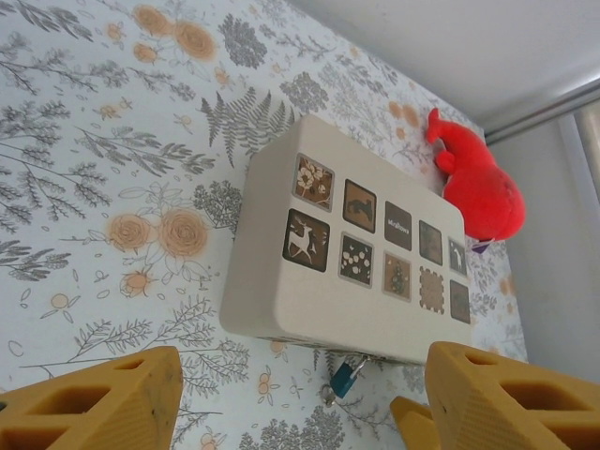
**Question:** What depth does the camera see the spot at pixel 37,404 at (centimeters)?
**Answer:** The camera is separated from the spot at pixel 37,404 by 6.5 centimeters.

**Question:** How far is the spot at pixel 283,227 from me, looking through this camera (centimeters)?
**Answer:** The distance from the camera to the spot at pixel 283,227 is 26.1 centimeters.

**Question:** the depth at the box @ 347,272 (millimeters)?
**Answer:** From where the picture was taken, the box @ 347,272 is about 286 millimeters away.

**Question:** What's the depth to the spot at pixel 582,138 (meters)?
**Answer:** The z-distance from the camera to the spot at pixel 582,138 is 0.692 meters.

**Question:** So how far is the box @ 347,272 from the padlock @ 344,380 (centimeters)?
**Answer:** The real-world distance between the box @ 347,272 and the padlock @ 344,380 is approximately 11.9 centimeters.

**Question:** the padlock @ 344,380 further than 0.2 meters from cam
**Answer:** yep

